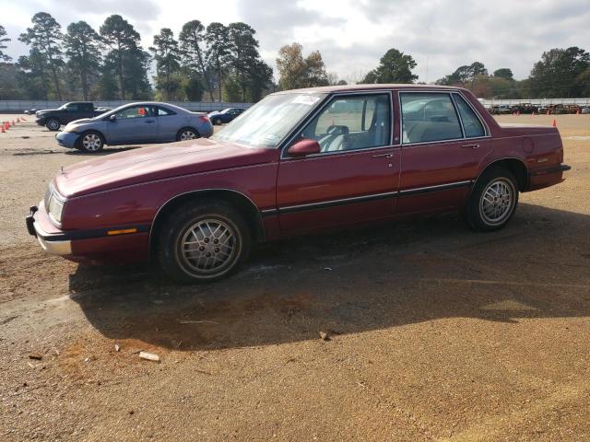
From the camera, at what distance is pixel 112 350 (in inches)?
109

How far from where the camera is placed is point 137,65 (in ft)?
248

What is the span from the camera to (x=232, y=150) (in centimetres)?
390

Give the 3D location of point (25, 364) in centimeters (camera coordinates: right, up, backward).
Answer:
(-161, -86, -263)

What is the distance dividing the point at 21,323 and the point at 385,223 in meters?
3.20

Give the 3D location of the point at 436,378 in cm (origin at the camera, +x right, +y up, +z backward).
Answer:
(79, -88, -245)

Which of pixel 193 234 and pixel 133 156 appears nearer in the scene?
pixel 193 234

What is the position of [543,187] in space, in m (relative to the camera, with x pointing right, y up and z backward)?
(2.98, 0.40, -5.27)

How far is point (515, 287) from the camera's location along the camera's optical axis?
3590 mm

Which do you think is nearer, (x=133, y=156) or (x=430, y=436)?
(x=430, y=436)

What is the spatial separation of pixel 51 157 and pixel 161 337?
1078cm

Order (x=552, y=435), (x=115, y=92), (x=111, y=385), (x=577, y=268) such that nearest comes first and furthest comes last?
(x=552, y=435) → (x=111, y=385) → (x=577, y=268) → (x=115, y=92)

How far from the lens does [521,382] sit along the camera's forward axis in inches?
94.8

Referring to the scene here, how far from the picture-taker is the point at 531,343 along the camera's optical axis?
2791 millimetres

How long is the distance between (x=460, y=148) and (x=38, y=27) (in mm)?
89192

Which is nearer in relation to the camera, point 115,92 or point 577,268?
point 577,268

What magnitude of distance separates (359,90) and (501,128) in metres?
1.82

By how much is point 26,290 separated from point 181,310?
143cm

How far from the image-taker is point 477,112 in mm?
4801

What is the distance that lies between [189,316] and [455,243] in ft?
9.65

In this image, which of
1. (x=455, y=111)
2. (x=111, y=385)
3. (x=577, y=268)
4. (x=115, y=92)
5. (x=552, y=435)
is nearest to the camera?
(x=552, y=435)

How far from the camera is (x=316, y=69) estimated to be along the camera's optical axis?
72625 mm

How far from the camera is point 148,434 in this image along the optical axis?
2.08m
